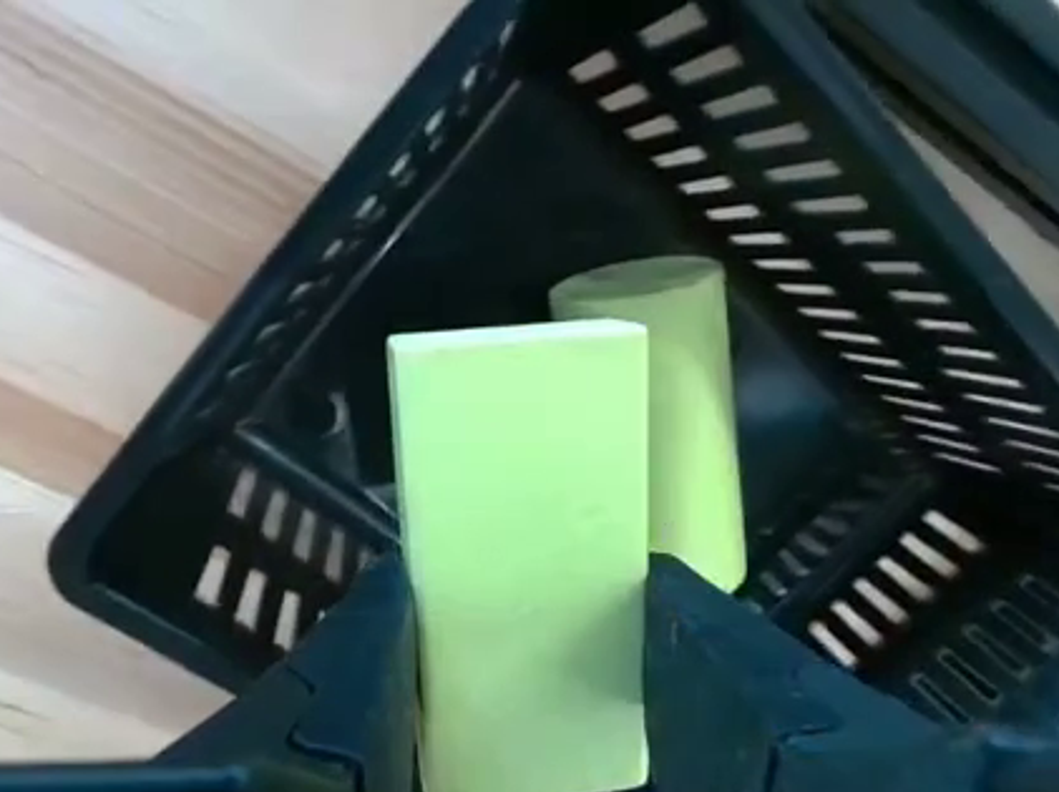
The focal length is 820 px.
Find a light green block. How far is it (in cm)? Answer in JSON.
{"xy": [516, 398], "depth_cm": 9.2}
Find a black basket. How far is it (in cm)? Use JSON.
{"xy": [987, 556], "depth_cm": 16.2}
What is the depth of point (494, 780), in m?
0.099
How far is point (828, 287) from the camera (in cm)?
13.6
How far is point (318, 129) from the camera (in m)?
0.141
